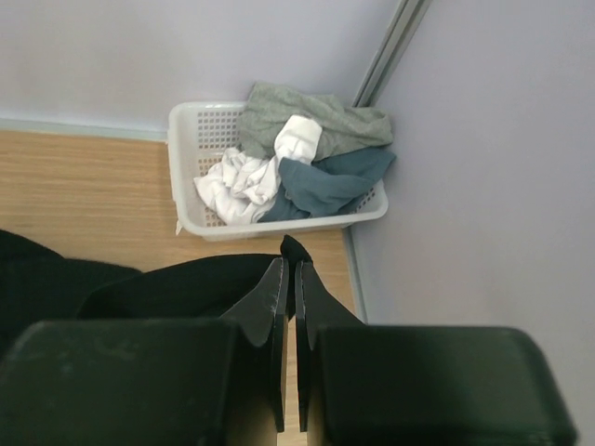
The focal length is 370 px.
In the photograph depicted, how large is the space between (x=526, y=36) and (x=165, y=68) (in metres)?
0.525

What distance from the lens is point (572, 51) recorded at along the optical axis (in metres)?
0.332

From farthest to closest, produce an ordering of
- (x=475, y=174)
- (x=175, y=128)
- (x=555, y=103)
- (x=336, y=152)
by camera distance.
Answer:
(x=336, y=152) > (x=175, y=128) > (x=475, y=174) > (x=555, y=103)

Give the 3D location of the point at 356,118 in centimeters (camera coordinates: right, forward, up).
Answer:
(10.2, 64.4, 18.5)

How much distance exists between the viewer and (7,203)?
582 millimetres

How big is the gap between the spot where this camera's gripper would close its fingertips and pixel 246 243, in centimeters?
50.5

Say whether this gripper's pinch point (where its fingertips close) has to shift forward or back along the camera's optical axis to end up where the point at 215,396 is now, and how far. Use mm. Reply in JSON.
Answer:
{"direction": "back", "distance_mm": 117}

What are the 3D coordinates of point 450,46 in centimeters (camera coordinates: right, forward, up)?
(20.7, 49.3, 24.0)

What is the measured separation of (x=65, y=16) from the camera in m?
0.522

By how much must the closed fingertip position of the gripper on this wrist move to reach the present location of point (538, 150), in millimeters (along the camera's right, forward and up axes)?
(244, 213, 90)

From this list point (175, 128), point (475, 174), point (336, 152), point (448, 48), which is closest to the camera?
point (475, 174)

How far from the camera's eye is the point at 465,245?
1.494ft

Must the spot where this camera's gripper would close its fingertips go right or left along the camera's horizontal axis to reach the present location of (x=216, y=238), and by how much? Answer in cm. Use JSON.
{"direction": "left", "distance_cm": 13.7}

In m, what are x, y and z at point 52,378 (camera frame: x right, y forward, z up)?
(-0.021, 0.031, -0.013)

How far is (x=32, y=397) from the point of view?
3.0 centimetres

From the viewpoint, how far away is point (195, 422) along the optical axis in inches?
1.15

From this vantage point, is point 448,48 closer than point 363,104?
Yes

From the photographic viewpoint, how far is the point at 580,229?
321 millimetres

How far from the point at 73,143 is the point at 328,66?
1.596 ft

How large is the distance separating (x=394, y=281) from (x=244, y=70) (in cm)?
44.5

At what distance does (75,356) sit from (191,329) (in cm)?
1.0

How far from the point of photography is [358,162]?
25.48 inches

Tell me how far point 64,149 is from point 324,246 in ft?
1.663

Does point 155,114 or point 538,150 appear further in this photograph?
point 155,114

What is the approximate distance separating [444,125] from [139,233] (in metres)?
0.504

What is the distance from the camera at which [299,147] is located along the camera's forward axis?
64.4cm

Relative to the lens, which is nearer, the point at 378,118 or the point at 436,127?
the point at 436,127
